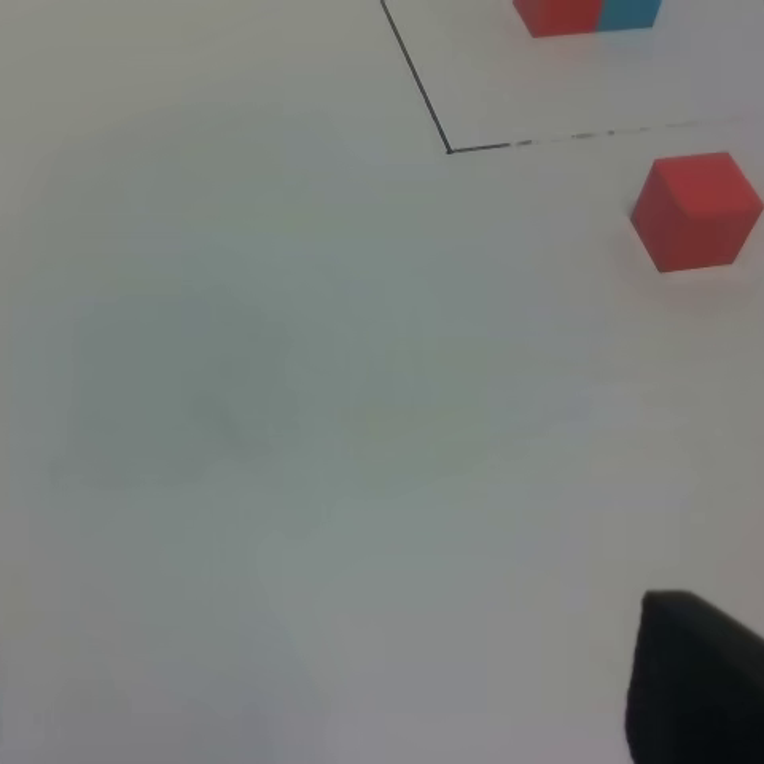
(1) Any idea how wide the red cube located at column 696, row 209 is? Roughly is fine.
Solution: roughly 6 centimetres
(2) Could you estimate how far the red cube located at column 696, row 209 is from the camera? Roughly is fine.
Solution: roughly 46 centimetres
